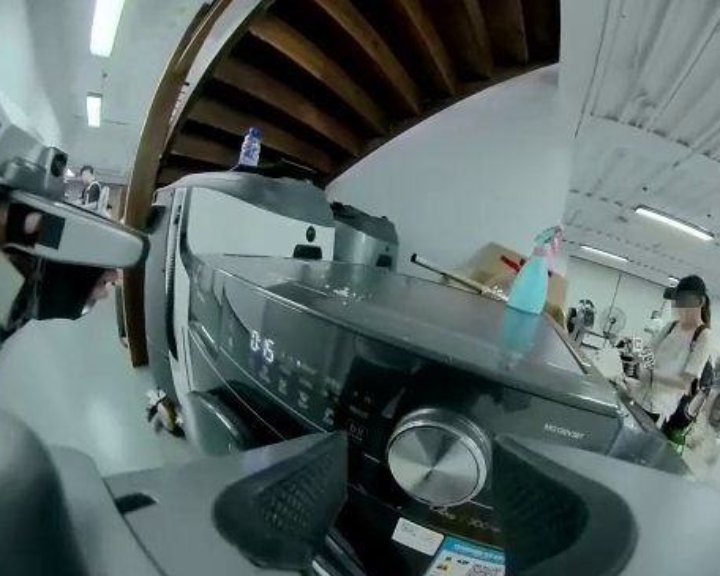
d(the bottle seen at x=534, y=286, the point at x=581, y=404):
42cm
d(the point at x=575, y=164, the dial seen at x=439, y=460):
361cm
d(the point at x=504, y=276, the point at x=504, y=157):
104cm
